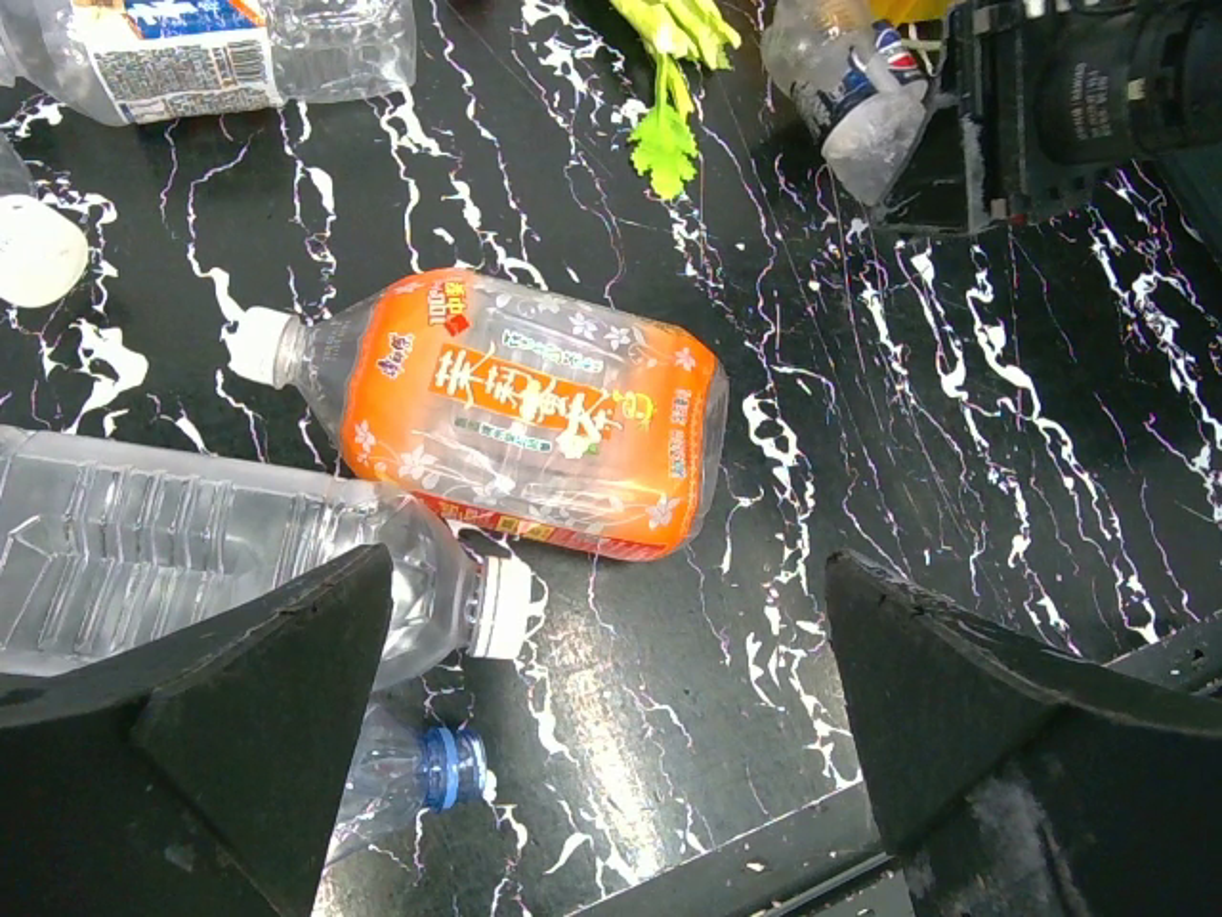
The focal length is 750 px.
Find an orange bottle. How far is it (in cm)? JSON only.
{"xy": [554, 419], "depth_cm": 29.3}
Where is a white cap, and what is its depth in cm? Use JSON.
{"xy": [44, 249], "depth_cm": 29.0}
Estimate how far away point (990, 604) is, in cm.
40.6
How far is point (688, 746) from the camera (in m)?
0.35
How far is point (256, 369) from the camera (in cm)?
30.0
